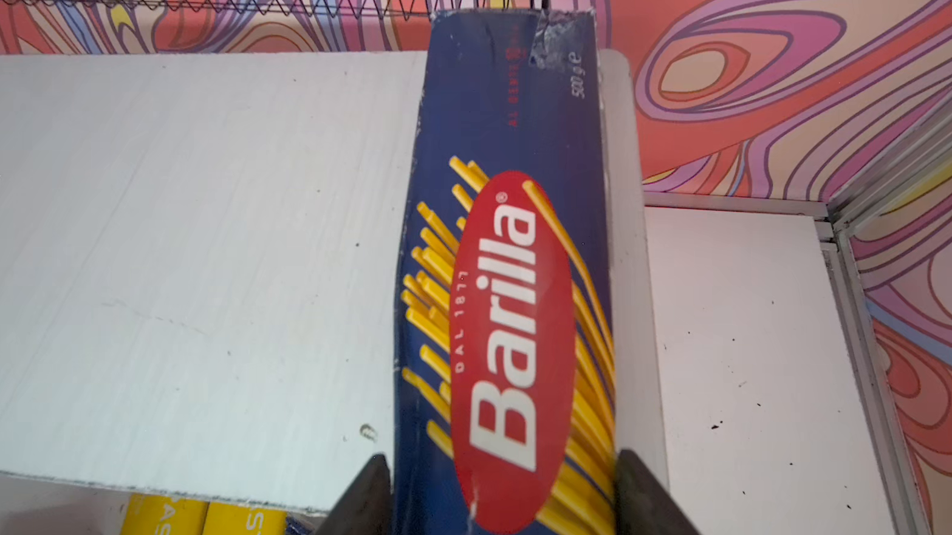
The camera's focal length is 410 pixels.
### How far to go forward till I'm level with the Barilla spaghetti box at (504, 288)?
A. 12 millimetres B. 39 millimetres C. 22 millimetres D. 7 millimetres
C

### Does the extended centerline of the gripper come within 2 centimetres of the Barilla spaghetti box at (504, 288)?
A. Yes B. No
B

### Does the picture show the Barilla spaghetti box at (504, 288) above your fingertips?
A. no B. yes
B

